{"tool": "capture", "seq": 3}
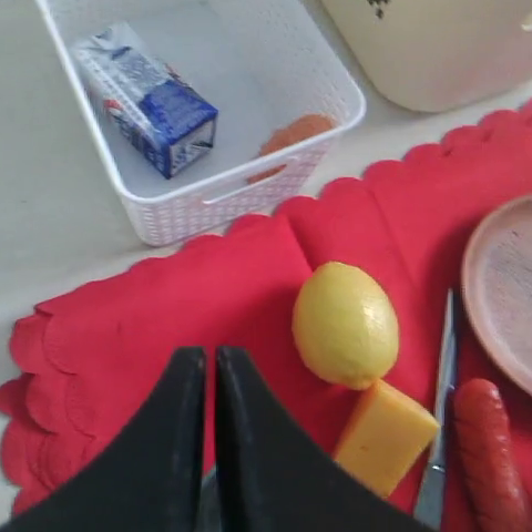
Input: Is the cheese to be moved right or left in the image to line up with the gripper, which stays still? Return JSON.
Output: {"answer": "left"}
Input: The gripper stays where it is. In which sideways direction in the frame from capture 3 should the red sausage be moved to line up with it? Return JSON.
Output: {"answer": "left"}
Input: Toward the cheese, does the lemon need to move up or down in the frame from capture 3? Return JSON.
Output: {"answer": "down"}
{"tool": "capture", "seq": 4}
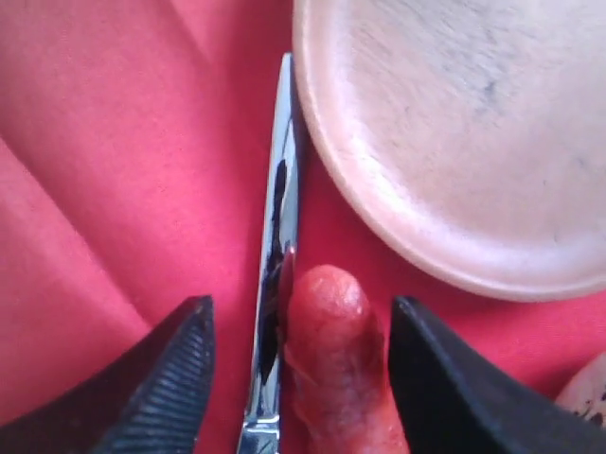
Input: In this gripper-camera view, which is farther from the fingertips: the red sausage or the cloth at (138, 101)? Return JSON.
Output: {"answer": "cloth"}
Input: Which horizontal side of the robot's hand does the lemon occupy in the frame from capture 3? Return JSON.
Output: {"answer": "right"}
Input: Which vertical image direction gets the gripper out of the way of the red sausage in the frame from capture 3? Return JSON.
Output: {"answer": "up"}
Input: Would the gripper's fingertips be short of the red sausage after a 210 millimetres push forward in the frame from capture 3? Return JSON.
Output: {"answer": false}
